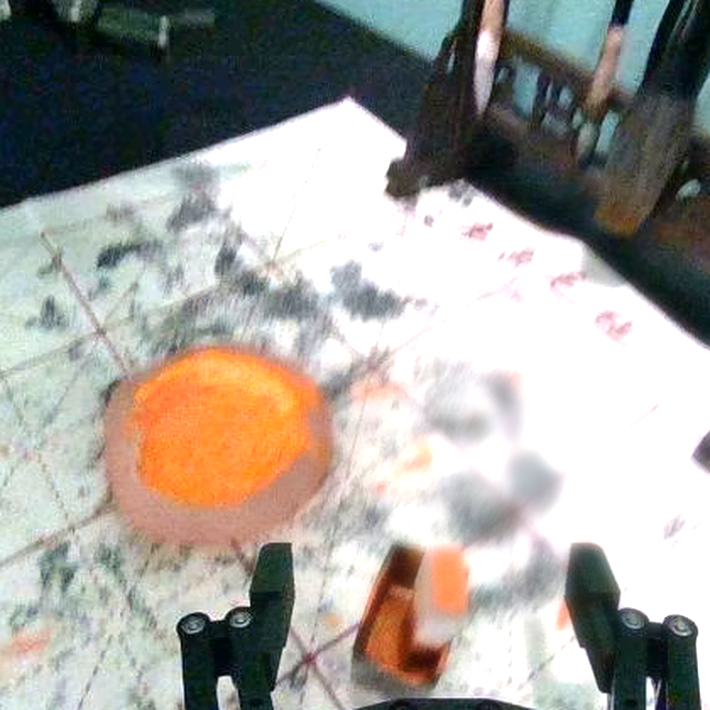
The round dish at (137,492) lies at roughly 26cm from the camera.
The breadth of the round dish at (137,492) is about 9cm.
